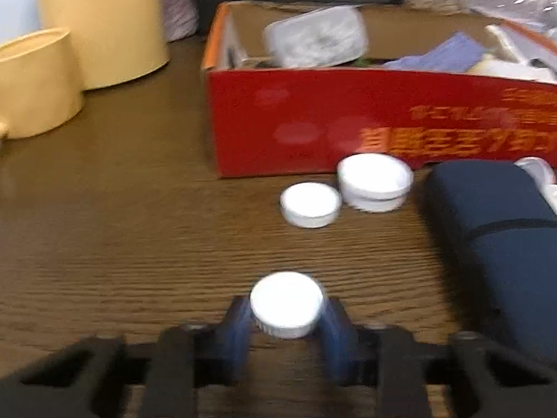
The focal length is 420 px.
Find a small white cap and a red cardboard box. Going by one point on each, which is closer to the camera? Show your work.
Small white cap: at (287, 304), depth ≈ 16.1 cm
Red cardboard box: at (397, 137), depth ≈ 24.4 cm
Compare the depths: 16.1 < 24.4
Closer to the camera: small white cap
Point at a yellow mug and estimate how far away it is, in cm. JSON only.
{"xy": [23, 87], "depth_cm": 28.5}
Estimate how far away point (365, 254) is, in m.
0.203
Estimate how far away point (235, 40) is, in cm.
38.7
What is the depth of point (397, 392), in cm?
7.2
